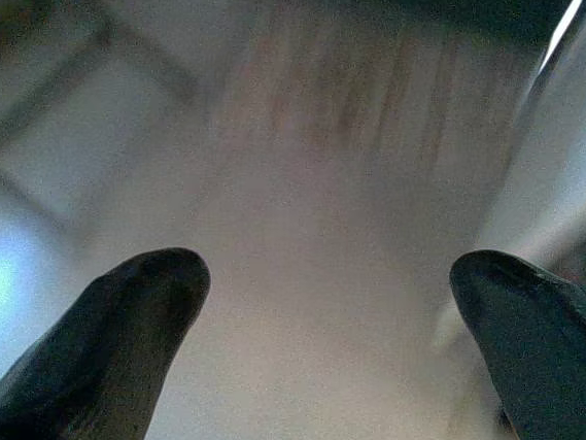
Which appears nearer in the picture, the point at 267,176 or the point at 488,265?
the point at 488,265

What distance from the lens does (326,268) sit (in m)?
0.797

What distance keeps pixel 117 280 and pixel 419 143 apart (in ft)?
2.946

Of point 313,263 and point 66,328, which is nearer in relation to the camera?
point 66,328

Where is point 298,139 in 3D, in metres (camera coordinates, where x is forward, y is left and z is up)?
(0.933, -0.012, 0.180)

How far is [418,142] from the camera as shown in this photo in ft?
2.961

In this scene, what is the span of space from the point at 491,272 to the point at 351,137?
33.98 inches

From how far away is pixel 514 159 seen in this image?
2.842ft

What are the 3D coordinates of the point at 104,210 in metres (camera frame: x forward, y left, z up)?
(0.889, 0.404, 0.019)

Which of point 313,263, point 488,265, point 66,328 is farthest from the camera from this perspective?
point 313,263

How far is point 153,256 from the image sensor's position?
0.305ft

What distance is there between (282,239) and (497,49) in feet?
2.234

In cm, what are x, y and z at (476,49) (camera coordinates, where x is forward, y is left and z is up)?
(99.0, -44.4, 41.1)

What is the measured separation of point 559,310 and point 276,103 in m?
0.970

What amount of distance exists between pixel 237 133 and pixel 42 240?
475mm

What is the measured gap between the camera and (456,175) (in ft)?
2.822

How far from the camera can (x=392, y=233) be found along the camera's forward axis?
817 millimetres

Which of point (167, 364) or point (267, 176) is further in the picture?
point (267, 176)

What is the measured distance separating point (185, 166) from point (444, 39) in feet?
2.303

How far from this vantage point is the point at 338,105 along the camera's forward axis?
3.176ft

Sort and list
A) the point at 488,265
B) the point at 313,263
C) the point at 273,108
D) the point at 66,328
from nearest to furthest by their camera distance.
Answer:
the point at 66,328
the point at 488,265
the point at 313,263
the point at 273,108

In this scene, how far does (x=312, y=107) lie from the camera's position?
972 millimetres

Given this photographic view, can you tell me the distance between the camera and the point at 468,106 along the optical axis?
3.052 ft
